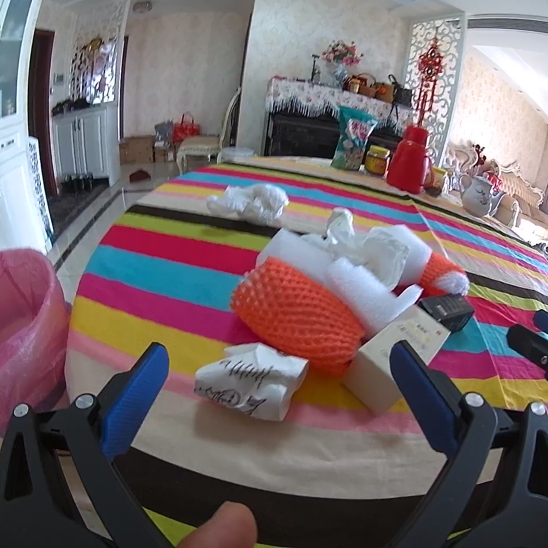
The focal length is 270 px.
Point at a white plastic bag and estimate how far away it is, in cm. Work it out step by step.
Pixel: (251, 202)
Edges: (220, 194), (284, 208)
Apparent size = √((284 - 220)² + (208 - 194)²) = 66 px
True size ≈ 11.0 cm
Depth = focal length · true size / apparent size = 270 · 11.0 / 66 = 45.0 cm
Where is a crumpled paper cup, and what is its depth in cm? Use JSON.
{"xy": [251, 381], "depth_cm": 16.9}
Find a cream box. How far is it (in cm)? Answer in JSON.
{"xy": [375, 364], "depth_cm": 18.4}
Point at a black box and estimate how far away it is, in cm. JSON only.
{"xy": [448, 310], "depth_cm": 26.7}
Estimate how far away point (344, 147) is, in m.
0.851
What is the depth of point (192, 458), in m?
0.149
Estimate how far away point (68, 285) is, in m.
1.261
